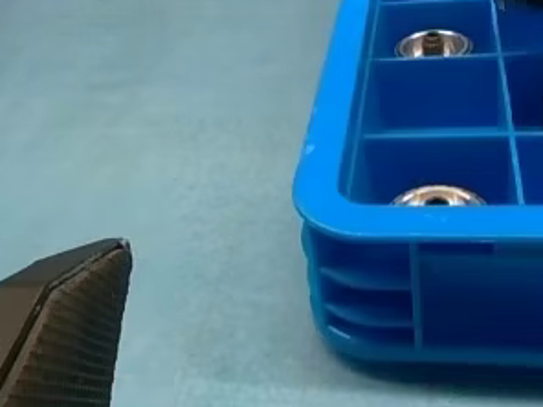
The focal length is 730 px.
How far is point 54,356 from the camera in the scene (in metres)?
0.077

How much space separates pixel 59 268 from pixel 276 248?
193mm

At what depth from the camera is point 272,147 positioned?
13.02 inches

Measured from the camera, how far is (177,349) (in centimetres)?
24.7

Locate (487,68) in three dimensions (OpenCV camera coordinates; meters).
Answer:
(0.082, -0.051, 0.269)

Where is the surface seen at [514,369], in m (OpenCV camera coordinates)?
(0.072, 0.049, 0.214)

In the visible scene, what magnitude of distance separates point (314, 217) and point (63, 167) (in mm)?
194

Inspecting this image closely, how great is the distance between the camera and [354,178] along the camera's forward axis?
0.222 meters

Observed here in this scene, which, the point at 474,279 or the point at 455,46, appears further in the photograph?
the point at 455,46

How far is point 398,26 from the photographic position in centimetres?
30.8

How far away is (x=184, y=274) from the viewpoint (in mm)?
275

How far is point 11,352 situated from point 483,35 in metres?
0.274

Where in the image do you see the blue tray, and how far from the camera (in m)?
(474, 279), 0.185 m

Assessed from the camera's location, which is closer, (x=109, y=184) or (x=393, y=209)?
(x=393, y=209)

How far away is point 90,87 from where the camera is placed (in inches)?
16.05

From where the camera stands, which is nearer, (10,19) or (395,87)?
(395,87)

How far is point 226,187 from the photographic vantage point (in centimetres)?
31.2

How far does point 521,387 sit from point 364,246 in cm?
6.7
